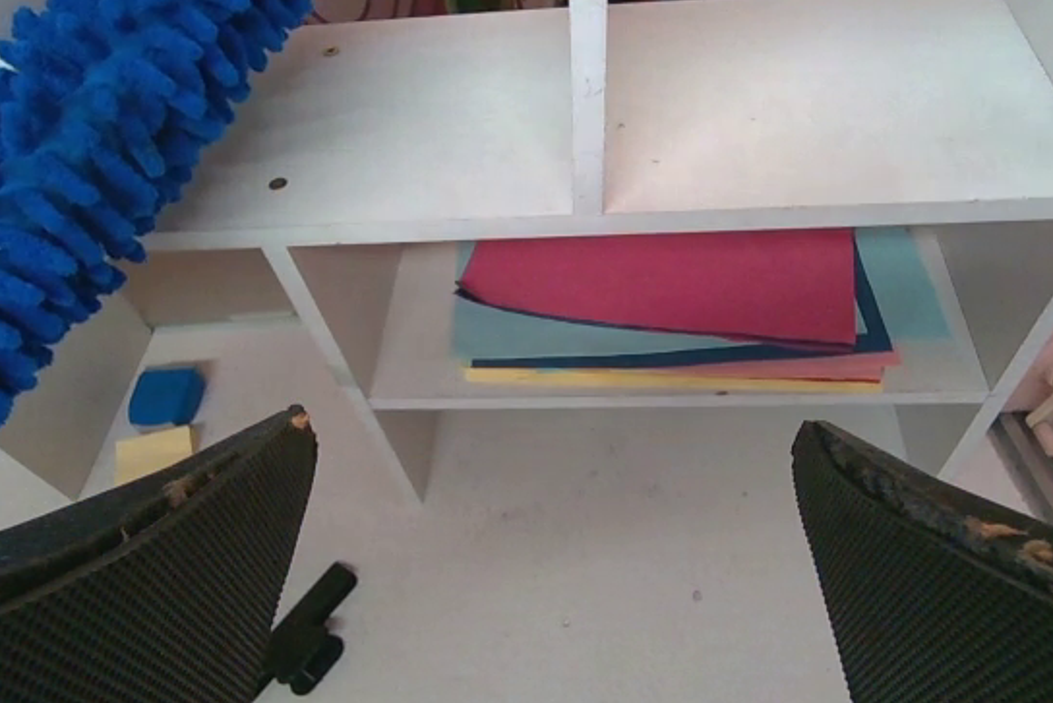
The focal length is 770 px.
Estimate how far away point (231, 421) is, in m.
0.550
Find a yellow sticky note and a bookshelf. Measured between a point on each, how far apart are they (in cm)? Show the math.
Yellow sticky note: pixel (151, 452), depth ≈ 52.7 cm
Bookshelf: pixel (999, 117), depth ≈ 30.0 cm
Offset across the image ≈ 48.5 cm
Depth offset = 52.7 − 30.0 = 22.7 cm
Straight-line distance = √(offset across the image² + depth offset²) = √(48.5² + 22.7²) = 53.5 cm
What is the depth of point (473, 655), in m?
0.438
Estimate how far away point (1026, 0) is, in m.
0.325
